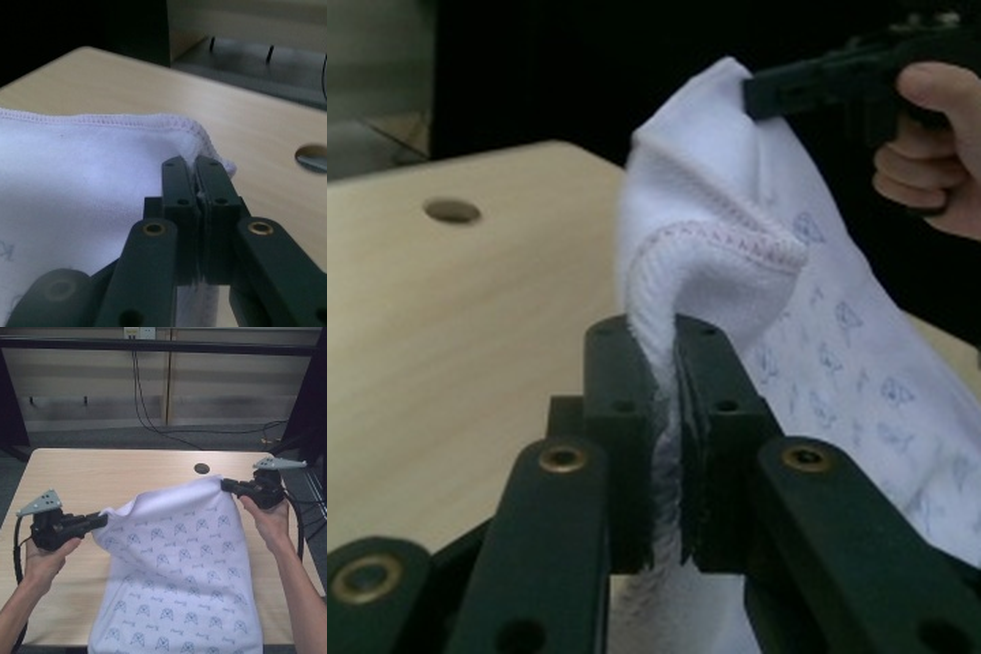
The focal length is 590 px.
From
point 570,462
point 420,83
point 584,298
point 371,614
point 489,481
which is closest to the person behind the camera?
point 371,614

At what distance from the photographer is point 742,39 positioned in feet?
3.726

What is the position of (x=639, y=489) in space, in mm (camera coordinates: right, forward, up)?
(-2, 77, -21)

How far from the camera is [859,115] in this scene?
334 mm

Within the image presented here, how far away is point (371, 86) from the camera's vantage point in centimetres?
162.2

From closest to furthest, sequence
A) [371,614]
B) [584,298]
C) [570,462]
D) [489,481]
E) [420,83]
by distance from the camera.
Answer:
[371,614]
[570,462]
[489,481]
[584,298]
[420,83]

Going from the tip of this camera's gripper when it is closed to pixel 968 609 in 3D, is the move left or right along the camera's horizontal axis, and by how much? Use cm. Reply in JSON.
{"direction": "right", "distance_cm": 2.7}

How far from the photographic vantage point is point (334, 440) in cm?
27.9

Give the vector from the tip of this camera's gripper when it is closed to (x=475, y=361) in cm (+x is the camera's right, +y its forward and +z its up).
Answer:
(-10.8, 24.2, -1.3)

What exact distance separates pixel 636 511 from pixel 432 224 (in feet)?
1.464

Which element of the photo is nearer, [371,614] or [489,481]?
[371,614]

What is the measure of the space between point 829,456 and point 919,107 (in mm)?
304

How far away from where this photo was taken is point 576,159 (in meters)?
0.677

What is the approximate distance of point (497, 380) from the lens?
0.348 m

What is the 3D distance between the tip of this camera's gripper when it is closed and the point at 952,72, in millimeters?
272

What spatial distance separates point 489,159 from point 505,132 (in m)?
0.873

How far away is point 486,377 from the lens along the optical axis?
34.8 cm

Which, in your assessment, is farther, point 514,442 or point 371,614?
point 514,442

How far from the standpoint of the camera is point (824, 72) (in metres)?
0.322

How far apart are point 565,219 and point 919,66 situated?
32.4 centimetres

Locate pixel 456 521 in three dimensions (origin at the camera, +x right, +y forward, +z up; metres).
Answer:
(-0.092, 0.266, -0.091)

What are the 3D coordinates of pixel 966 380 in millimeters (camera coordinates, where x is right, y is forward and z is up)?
(254, 511, -44)

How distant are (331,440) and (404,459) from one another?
0.123ft

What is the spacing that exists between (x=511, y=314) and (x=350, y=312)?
104mm

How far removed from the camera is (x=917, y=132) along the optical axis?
32.8 cm

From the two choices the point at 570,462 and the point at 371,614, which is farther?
the point at 570,462

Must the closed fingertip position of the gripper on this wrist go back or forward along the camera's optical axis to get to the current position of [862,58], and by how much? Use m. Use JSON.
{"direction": "forward", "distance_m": 0.204}
